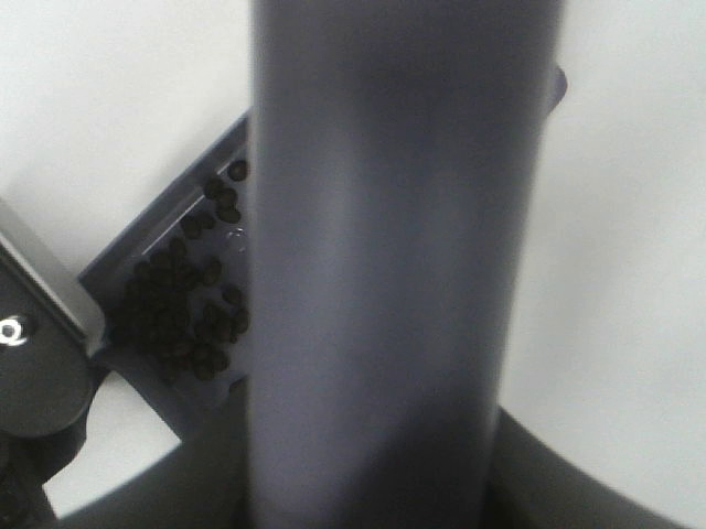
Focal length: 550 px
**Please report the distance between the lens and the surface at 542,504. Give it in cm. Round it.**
I'd estimate 6 cm.

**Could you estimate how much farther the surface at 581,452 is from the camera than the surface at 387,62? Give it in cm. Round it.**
Estimated 18 cm.

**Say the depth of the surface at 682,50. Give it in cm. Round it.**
The depth is 23 cm.

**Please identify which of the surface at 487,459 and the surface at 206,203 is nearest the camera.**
Pretty sure it's the surface at 487,459.

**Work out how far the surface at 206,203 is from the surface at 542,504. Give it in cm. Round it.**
Just about 20 cm.

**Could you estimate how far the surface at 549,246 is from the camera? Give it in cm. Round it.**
About 24 cm.

